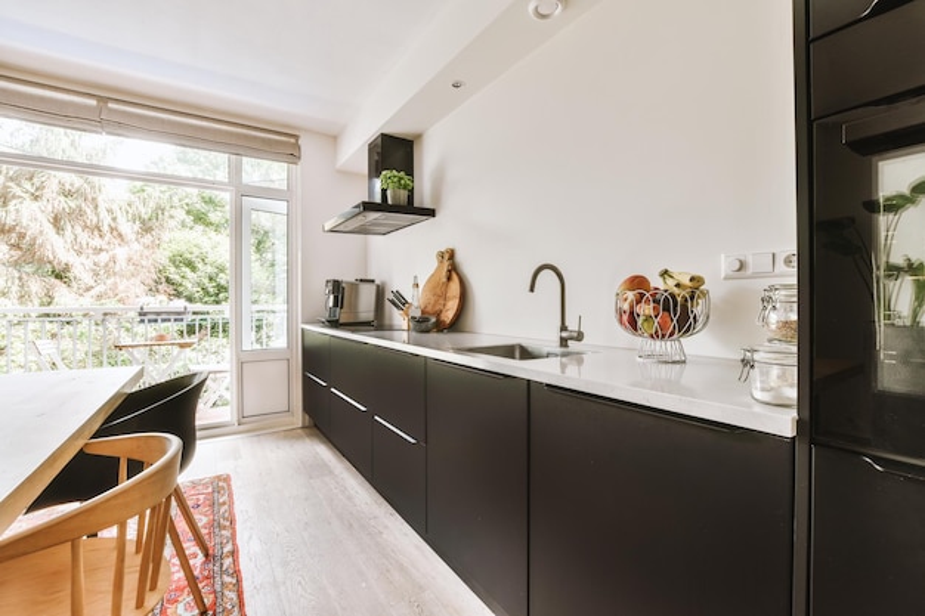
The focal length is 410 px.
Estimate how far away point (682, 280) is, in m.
1.232
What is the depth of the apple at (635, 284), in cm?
133.0
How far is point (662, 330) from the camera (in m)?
1.227
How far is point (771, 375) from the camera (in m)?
0.757
